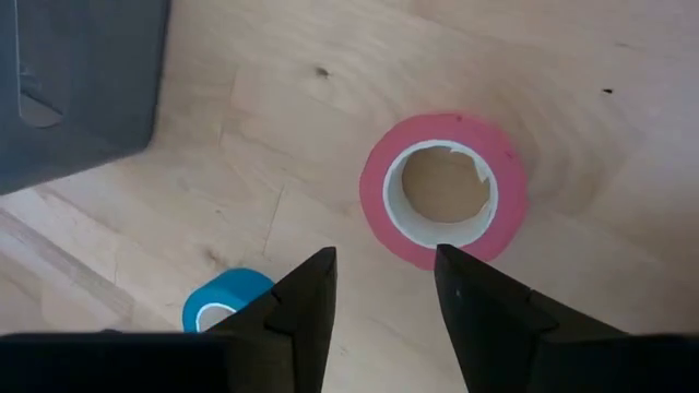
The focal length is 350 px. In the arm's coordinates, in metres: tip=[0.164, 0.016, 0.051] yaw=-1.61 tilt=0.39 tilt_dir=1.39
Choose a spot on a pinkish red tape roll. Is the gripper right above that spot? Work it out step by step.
Pinkish red tape roll: at (443, 188)
Where the gripper would land: (417, 211)
Offset right in the picture ≈ 0.009 m
Offset up in the picture ≈ 0.008 m
Picture right, in the arm's axes = (cos(yaw), sin(yaw)) = (cos(-1.61), sin(-1.61)) = (-0.039, -0.999)
Picture up, in the arm's axes = (-sin(yaw), cos(yaw)) = (0.999, -0.039)
Move = offset right * picture right + offset up * picture up = 0.009 * (-0.039, -0.999) + 0.008 * (0.999, -0.039) = (0.008, -0.009) m
Target = tip + move = (0.164, 0.016) + (0.008, -0.009) = (0.172, 0.007) m
Length of the move = sqrt(0.008^2 + (-0.009)^2) = 0.012 m
Lined up (within 0.02 m)? 0.012 < 0.02, so yes
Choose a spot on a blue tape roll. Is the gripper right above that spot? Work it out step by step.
Blue tape roll: at (223, 299)
Where the gripper would land: (417, 211)
Offset right in the picture ≈ -0.099 m
Offset up in the picture ≈ -0.060 m
Picture right, in the arm's axes = (cos(yaw), sin(yaw)) = (cos(-1.61), sin(-1.61)) = (-0.039, -0.999)
Picture up, in the arm's axes = (-sin(yaw), cos(yaw)) = (0.999, -0.039)
Move = offset right * picture right + offset up * picture up = -0.099 * (-0.039, -0.999) + (-0.060) * (0.999, -0.039) = (-0.056, 0.101) m
Target = tip + move = (0.164, 0.016) + (-0.056, 0.101) = (0.108, 0.117) m
Length of the move = sqrt((-0.056)^2 + 0.101^2) = 0.115 m
Lined up (within 0.02 m)? 0.115 >= 0.02, so no
